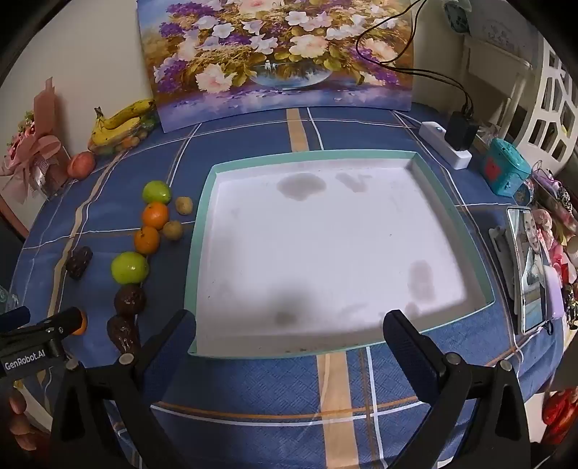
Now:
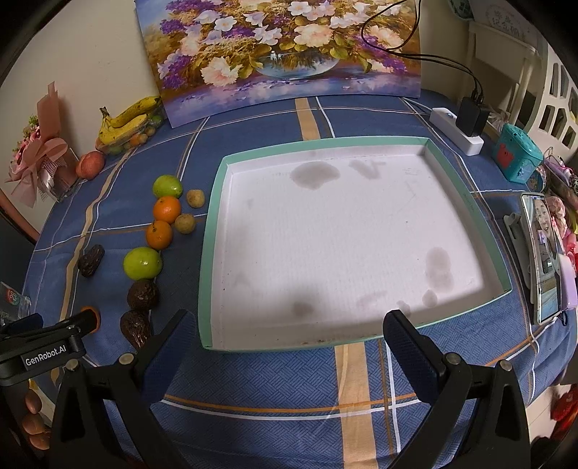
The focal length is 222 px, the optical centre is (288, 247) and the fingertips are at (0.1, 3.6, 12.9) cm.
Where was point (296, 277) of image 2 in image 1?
[280, 288]
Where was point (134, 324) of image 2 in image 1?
[120, 328]
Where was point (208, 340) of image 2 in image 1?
[193, 346]
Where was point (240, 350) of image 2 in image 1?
[225, 357]
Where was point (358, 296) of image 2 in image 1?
[340, 307]
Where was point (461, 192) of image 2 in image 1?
[446, 206]
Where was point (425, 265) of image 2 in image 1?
[407, 277]
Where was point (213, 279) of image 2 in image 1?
[198, 286]
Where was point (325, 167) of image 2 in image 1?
[312, 178]
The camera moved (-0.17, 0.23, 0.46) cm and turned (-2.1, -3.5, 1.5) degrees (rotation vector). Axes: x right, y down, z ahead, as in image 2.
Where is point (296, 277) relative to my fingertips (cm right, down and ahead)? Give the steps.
Match in image 1: (280, 288)
Lens distortion: small
With the camera's turn undone = (280, 288) rotated by (2.1, 3.5, -1.5) degrees = (295, 280)
Shift in y = 280 - 277 = 3 px, too small to triangulate
Estimated depth ~ 20.1 cm
Right of the camera = (x - centre x) * depth / focal length = (296 - 288) * 20.1 / 222 = 0.7 cm
Down from the camera = (y - centre y) * depth / focal length = (277 - 247) * 20.1 / 222 = 2.7 cm
Offset = (right, down, depth) - fingertips = (0.7, 2.7, 20.1) - (0.1, 3.6, 12.9) = (0.6, -0.9, 7.2) cm
Between the fingers? no
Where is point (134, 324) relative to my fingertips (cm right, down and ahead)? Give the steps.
Match in image 1: (120, 328)
Lens distortion: too large to triangulate
Estimated depth ~ 17.2 cm
Right of the camera ~ -15.3 cm
Down from the camera ~ 7.7 cm
Offset = (right, down, depth) - fingertips = (-15.3, 7.7, 17.2) - (0.1, 3.6, 12.9) = (-15.4, 4.1, 4.3) cm
Between the fingers? no
